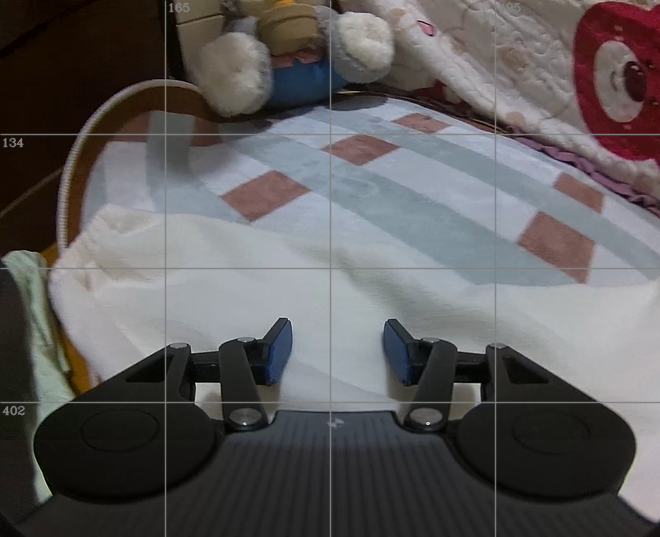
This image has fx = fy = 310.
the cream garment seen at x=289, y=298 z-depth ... 18.3 cm
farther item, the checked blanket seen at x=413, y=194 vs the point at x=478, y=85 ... the point at x=478, y=85
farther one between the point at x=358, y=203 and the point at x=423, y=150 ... the point at x=423, y=150
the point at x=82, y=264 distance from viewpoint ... 18.0 cm
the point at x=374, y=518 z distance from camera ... 3.5 cm
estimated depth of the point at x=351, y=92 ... 52.6 cm
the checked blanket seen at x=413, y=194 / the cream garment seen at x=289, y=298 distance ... 16.1 cm
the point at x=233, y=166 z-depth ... 33.9 cm
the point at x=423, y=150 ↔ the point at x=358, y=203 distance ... 14.0 cm
